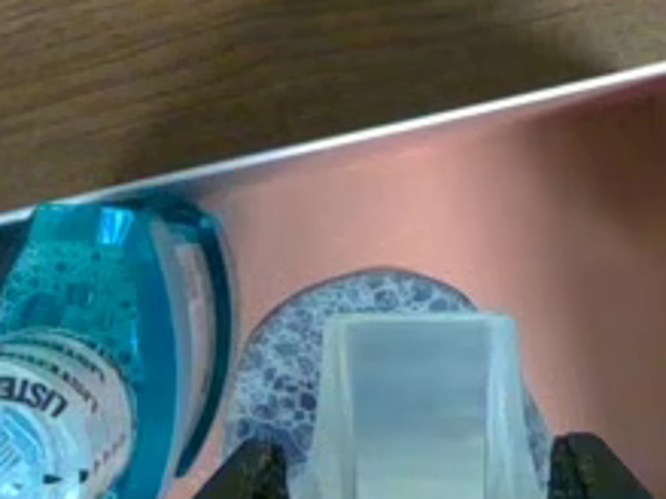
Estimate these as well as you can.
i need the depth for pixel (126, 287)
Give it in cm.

About 19 centimeters.

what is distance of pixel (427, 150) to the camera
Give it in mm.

About 317 millimeters.

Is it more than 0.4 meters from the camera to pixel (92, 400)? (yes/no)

No.

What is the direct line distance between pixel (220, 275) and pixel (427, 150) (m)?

About 0.08 meters.

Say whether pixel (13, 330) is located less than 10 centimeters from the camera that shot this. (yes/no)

No.

